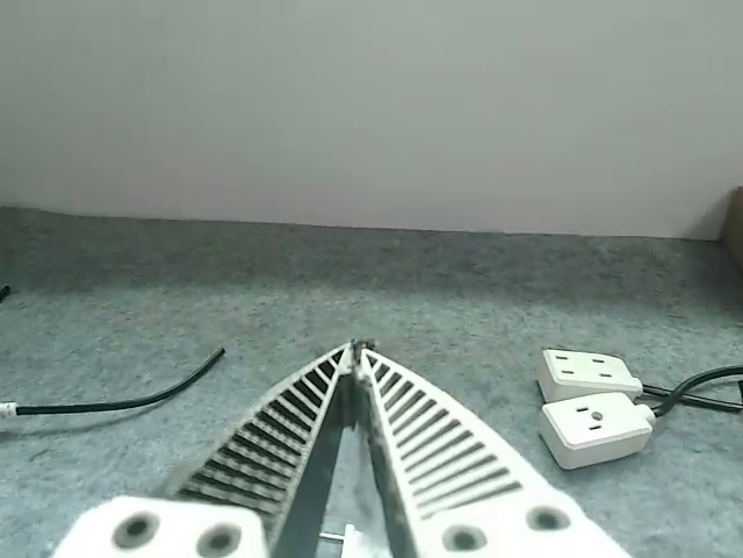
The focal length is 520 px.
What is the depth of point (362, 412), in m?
0.116
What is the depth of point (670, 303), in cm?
38.5
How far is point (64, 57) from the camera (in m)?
0.449
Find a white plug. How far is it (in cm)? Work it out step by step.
Position in the image: (599, 427)
Edge pixels: (544, 439), (654, 416)
Apparent span = sqrt((654 - 544)^2 + (439 - 416)^2) = 112 px
Physical span: about 5.7 cm
Distance from the camera = focal length * physical span / apparent span = 520 * 5.7 / 112 = 26.5 cm
